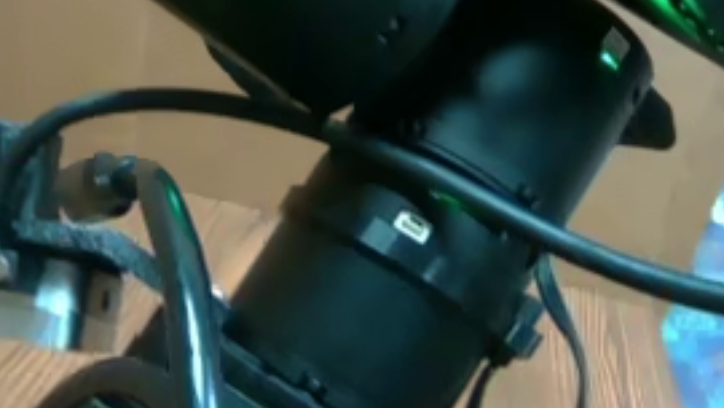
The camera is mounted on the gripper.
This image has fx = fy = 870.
Question: Let me know the depth of point (266, 339). Measure in mm.
Answer: 180 mm

Question: Work out how far point (540, 264) is from the camera's viewpoint. Measure in mm.
Answer: 209 mm

Question: Tell me the distance from the camera to point (41, 154). Measure in mm.
Answer: 196 mm

Question: For this image, determine the depth of point (690, 253). Measure in mm.
Answer: 942 mm

